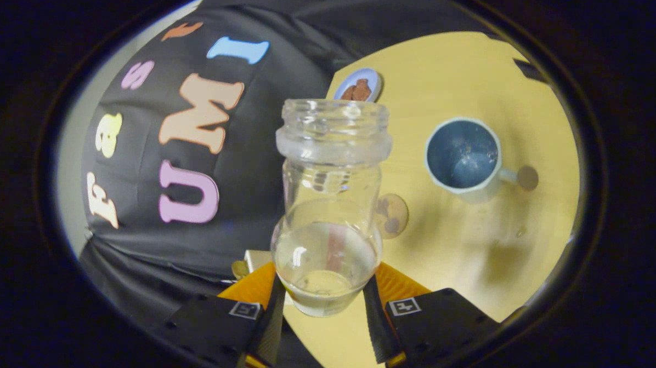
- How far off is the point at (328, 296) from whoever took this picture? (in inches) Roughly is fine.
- Close to 3 in.
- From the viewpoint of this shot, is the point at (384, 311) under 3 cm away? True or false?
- false
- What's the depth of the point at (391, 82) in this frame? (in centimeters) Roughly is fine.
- Maybe 34 cm.
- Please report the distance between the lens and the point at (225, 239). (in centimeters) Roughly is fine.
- The depth is 70 cm.
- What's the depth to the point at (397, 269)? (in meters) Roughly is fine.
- It's about 0.23 m away.
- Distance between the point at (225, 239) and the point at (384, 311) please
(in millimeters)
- The distance is about 847 mm.
